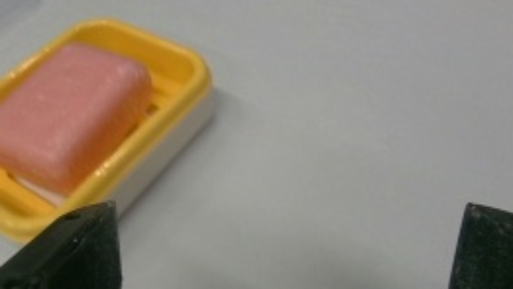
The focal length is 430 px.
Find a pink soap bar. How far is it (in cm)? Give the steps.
Pixel: (54, 130)
Endpoints: (11, 172), (125, 58)
Size in the image = √((125 - 11)² + (172 - 58)²) = 161 px
Real size ≈ 7.8 cm
Depth = focal length × real size / size in the image = 430 × 7.8 / 161 = 20.8 cm
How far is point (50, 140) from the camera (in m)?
0.188
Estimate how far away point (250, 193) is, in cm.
22.1
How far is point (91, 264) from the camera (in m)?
0.080
